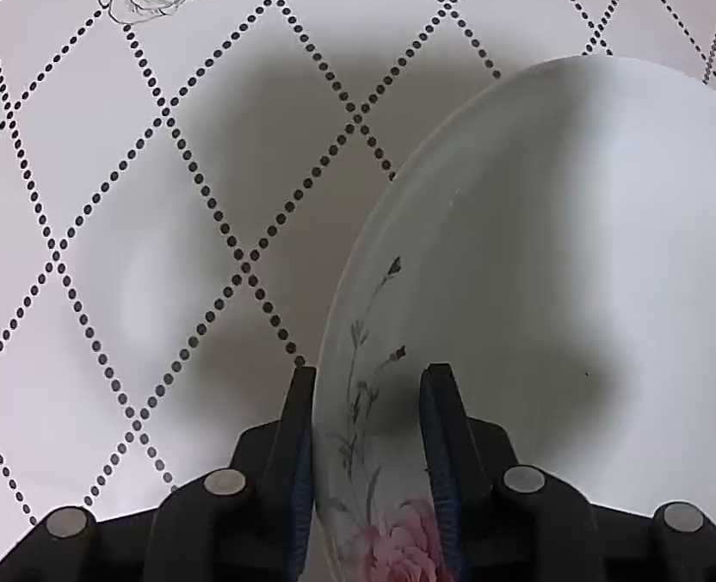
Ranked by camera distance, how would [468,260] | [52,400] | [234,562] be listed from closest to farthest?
[234,562]
[468,260]
[52,400]

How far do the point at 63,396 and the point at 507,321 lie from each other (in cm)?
14.1

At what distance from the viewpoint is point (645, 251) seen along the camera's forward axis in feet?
0.505

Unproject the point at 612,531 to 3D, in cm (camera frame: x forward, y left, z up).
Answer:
(7.0, -3.9, -3.9)

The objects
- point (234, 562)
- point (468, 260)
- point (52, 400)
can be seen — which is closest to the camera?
point (234, 562)

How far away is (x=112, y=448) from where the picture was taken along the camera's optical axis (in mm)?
153

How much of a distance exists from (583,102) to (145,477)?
17.5 cm

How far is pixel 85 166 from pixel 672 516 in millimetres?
189

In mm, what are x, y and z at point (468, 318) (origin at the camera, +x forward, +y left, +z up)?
(135, -29, -7)

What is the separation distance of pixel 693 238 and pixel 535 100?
0.080 meters

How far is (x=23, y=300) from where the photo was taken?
0.156 m

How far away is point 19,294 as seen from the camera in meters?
0.156

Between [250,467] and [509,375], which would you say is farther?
[509,375]

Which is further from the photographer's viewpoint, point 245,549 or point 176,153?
point 176,153

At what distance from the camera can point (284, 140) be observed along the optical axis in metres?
0.170

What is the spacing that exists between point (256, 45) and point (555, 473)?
0.175 m

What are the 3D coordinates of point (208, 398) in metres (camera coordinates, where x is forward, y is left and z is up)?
(0.159, 0.046, -0.034)

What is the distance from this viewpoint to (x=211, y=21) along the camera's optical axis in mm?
173

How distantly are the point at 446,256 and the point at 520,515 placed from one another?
0.232ft

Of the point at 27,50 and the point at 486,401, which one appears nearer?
the point at 486,401

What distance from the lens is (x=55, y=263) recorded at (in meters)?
0.158

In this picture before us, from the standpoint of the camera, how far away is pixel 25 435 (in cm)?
15.0

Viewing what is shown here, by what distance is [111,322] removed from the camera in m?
0.158
